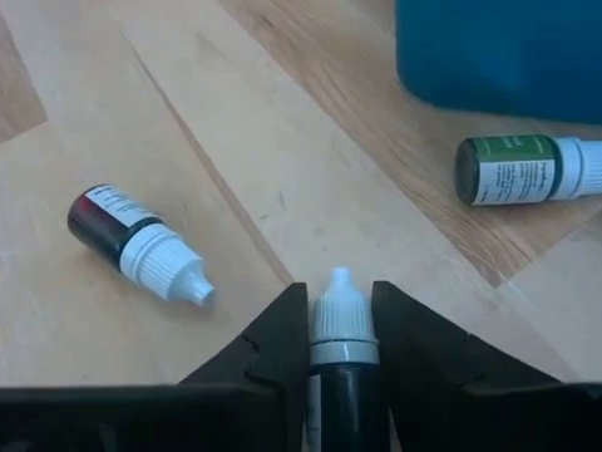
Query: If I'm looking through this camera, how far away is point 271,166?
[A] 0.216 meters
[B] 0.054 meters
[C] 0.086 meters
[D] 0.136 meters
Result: [D] 0.136 meters
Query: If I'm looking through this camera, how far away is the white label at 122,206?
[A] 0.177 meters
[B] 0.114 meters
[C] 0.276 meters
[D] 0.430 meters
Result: [B] 0.114 meters
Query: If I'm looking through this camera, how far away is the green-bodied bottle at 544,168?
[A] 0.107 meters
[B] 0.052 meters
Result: [A] 0.107 meters
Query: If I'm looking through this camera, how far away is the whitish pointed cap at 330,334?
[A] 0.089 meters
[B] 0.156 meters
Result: [A] 0.089 meters
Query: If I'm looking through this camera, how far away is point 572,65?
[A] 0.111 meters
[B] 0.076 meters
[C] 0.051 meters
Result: [A] 0.111 meters
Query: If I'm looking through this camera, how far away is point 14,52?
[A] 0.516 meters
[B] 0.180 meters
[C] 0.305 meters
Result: [B] 0.180 meters
